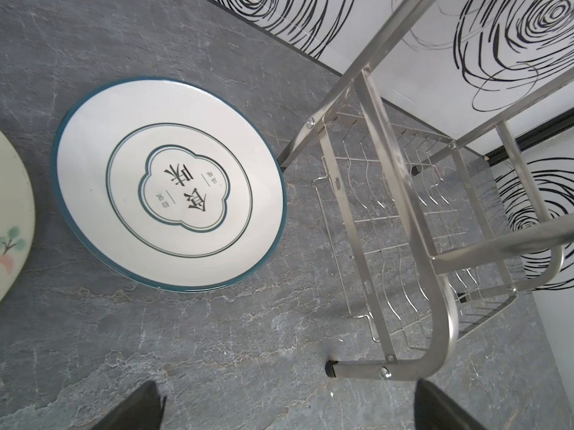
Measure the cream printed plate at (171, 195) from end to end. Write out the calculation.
Actual size ~ 19.5 cm
Edges: (97, 256), (240, 113)
Size in the image = sqrt((240 - 97)**2 + (256 - 113)**2) = 202 px
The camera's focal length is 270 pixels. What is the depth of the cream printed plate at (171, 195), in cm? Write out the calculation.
Distance = focal length * actual size / size in the image = 270 * 19.5 / 202 = 26.1 cm
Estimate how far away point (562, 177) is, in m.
0.68
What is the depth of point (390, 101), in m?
0.59
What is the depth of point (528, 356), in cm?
54.0
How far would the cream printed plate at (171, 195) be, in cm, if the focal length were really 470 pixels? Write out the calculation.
Distance = focal length * actual size / size in the image = 470 * 19.5 / 202 = 45.4 cm
